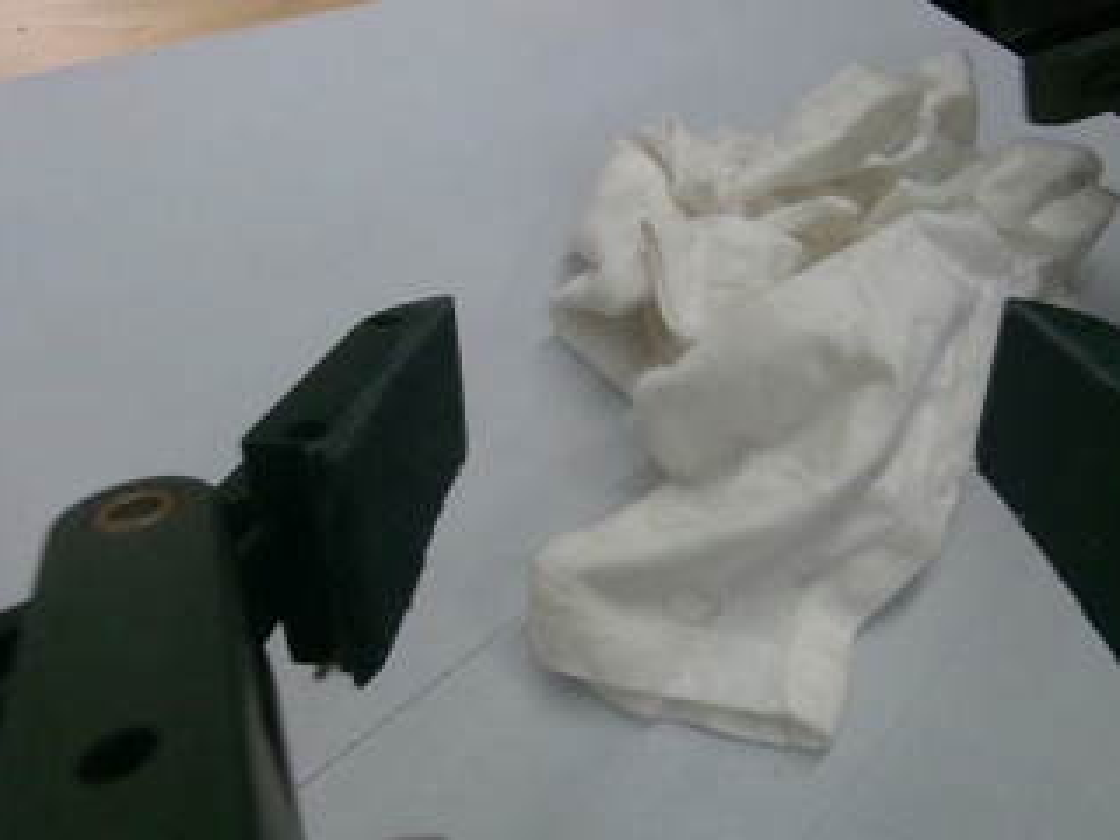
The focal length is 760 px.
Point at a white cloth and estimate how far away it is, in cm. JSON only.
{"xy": [827, 271], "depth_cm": 21.8}
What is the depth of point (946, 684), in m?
0.221
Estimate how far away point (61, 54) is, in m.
0.337
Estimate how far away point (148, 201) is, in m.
0.269
